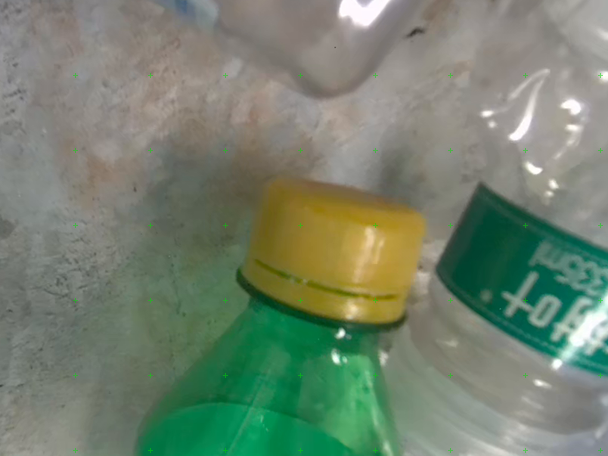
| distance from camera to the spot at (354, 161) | 12.8 cm |
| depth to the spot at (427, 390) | 10.6 cm |
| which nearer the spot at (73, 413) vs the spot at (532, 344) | the spot at (532, 344) |
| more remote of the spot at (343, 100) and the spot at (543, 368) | the spot at (343, 100) |
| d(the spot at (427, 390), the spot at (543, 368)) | 2.0 cm |
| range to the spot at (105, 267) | 12.5 cm |
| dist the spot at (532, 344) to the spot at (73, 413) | 11.5 cm |
